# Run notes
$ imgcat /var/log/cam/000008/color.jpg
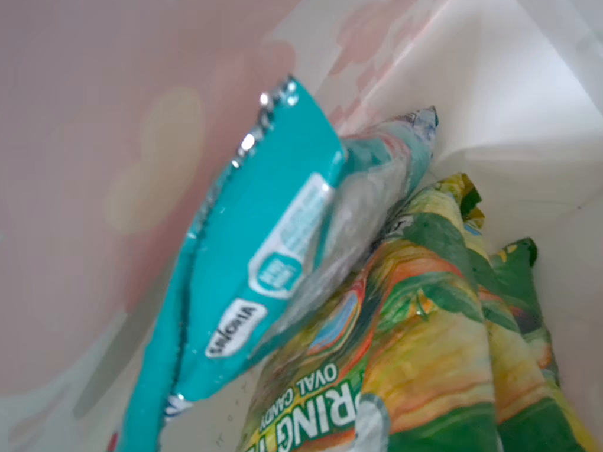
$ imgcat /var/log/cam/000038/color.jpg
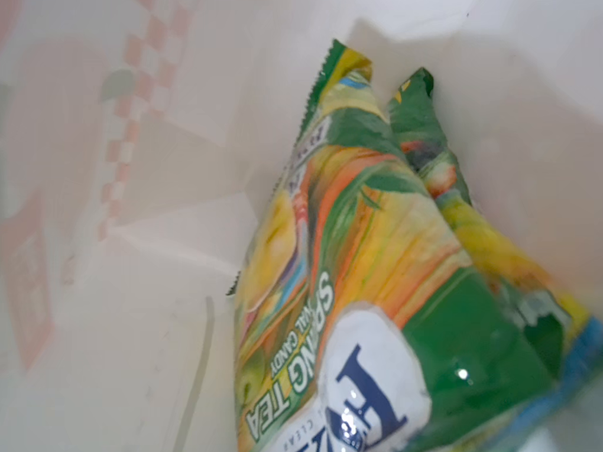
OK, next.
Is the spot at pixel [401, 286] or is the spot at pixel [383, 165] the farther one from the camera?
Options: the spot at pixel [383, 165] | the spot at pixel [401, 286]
the spot at pixel [383, 165]
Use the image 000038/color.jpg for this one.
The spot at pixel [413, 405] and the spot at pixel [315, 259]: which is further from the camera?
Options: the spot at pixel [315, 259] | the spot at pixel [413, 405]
the spot at pixel [315, 259]
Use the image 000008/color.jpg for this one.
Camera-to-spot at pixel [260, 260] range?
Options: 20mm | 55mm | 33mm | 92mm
92mm
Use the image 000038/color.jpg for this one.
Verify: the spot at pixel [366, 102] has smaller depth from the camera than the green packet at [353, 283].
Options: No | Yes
No
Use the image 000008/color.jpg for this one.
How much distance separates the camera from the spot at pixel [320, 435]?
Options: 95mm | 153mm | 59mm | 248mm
95mm
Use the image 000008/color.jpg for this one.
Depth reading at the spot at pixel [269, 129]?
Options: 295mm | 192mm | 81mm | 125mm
81mm
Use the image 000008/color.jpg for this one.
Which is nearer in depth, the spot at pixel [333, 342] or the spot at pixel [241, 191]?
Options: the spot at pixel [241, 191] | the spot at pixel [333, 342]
the spot at pixel [241, 191]
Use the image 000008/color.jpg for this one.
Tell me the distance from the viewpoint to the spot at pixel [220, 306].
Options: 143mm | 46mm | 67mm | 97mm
97mm
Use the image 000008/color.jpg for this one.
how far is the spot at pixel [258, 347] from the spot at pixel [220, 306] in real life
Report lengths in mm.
20mm
